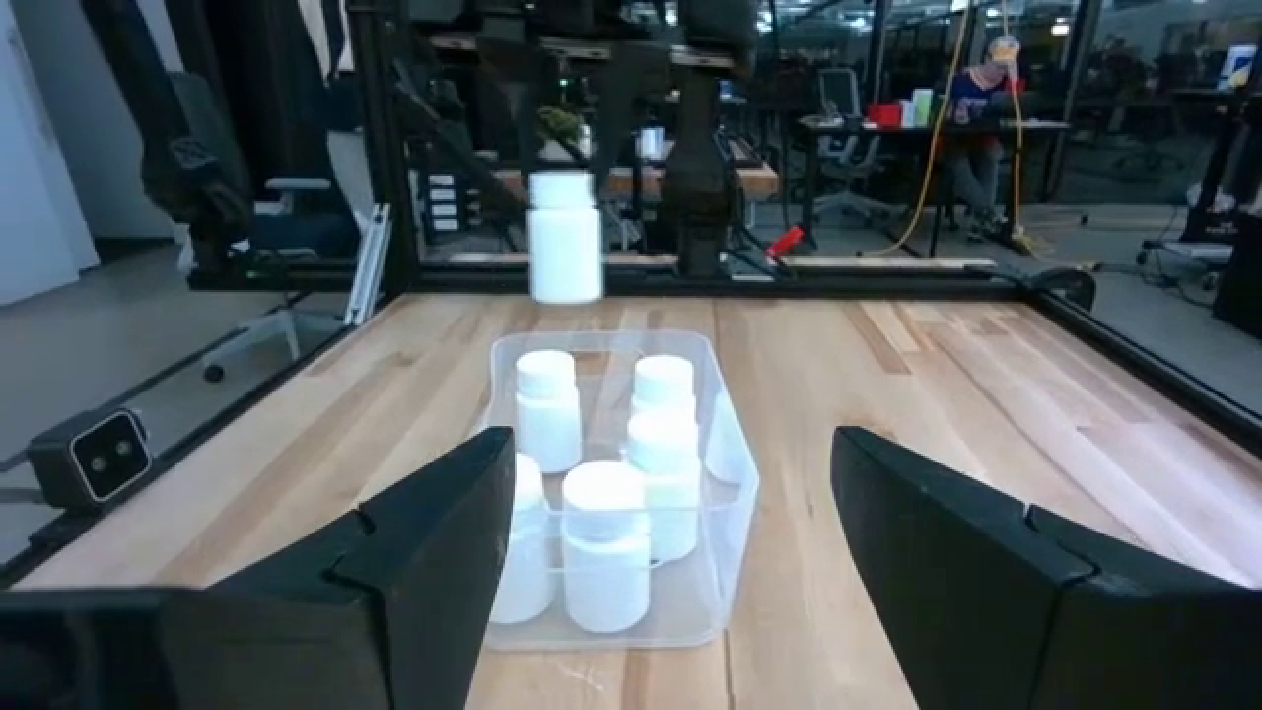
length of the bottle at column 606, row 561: 7.3 centimetres
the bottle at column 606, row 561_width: 3.4 centimetres
